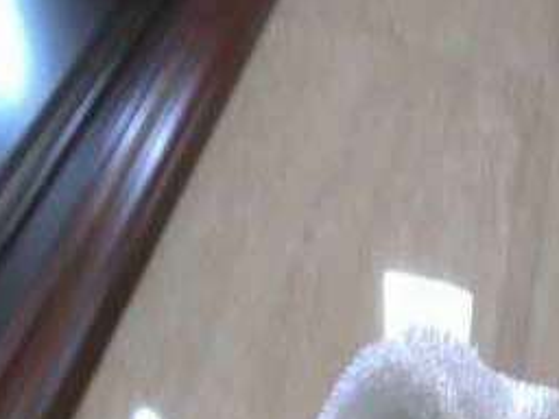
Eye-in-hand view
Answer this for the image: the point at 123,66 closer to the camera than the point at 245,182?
no
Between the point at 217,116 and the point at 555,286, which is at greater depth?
the point at 217,116
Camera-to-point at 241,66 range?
approx. 583 mm
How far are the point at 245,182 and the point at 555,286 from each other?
approx. 220 mm
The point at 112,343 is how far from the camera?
approx. 450 mm
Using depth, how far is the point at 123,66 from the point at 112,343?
approx. 363 mm
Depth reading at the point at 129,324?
approx. 457 mm
